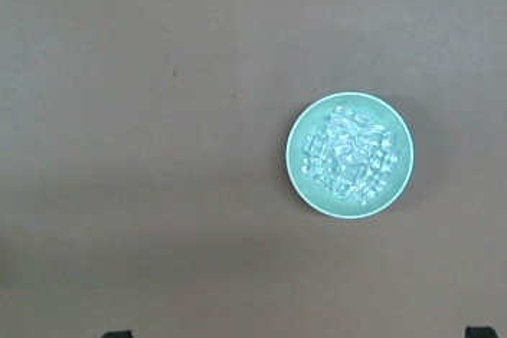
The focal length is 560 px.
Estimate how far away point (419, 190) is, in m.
0.647
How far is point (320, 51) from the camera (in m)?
0.634
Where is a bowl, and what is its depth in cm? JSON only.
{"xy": [370, 111], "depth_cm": 61.5}
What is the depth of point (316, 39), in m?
0.633
